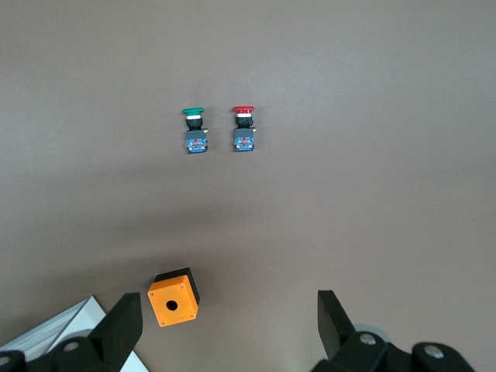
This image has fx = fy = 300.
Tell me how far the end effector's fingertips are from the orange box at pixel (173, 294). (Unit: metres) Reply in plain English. It's 0.437 metres.
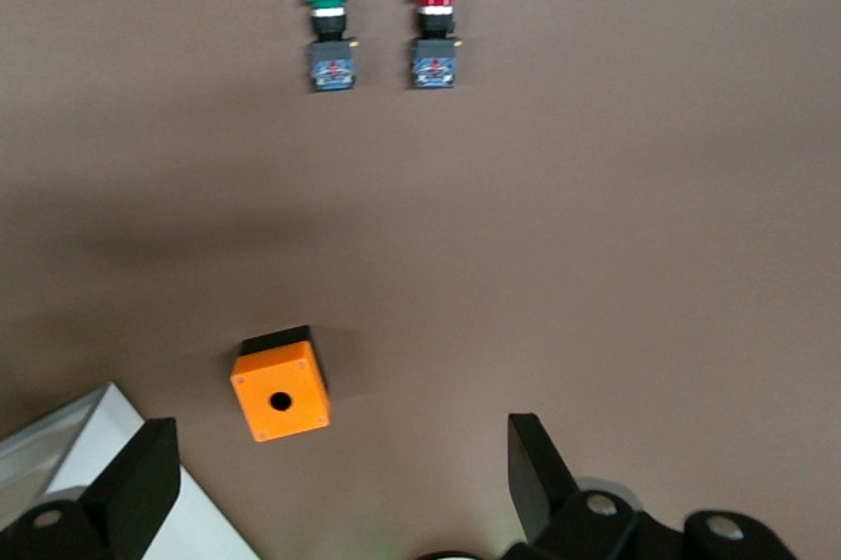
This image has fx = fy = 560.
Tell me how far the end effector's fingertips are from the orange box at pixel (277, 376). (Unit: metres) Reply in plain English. It's 0.372 metres.
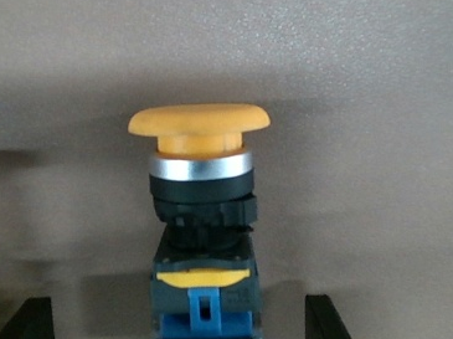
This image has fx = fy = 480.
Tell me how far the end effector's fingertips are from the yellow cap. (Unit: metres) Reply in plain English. It's 0.070 metres.
